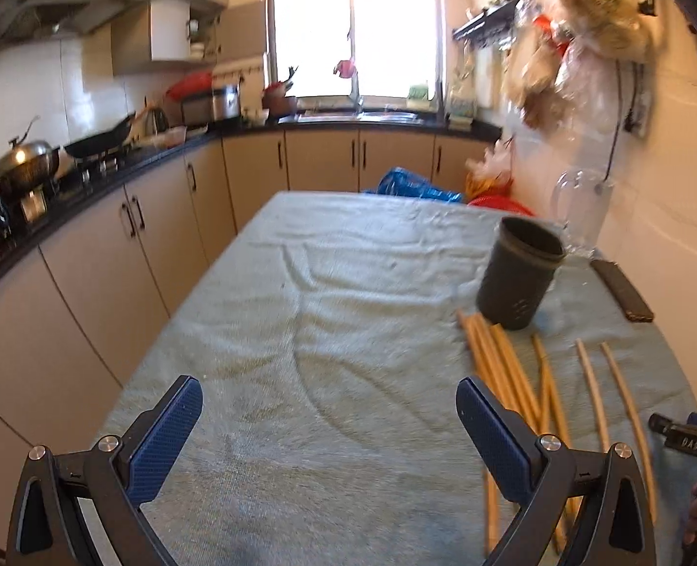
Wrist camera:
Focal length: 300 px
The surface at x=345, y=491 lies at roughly 0.166 m from the camera.
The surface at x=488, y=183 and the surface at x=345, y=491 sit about 1.273 m from each other.
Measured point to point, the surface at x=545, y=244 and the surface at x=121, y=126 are 1.314 m apart.
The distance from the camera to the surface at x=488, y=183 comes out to 1.135 m.
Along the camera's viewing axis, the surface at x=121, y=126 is 0.782 m out.
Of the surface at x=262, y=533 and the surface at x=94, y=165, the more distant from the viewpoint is the surface at x=94, y=165.
